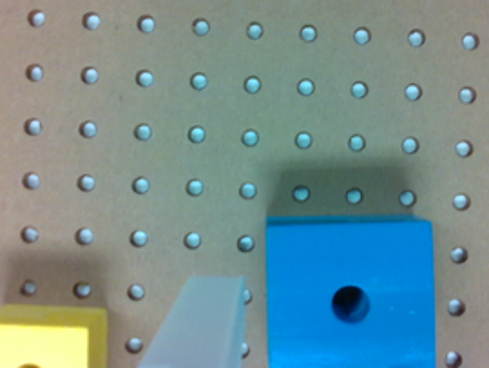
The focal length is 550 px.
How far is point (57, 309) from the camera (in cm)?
25.9
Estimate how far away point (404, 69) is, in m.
0.26
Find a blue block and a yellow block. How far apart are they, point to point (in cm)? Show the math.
Blue block: pixel (352, 280), depth ≈ 23.3 cm
Yellow block: pixel (20, 336), depth ≈ 23.4 cm
Difference across the image ≈ 14.0 cm
Depth difference = 23.4 - 23.3 = 0.1 cm
Straight-line distance = sqrt(difference across the image^2 + depth difference^2) = sqrt(14.0^2 + 0.1^2) = 14.0 cm
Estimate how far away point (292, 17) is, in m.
0.26
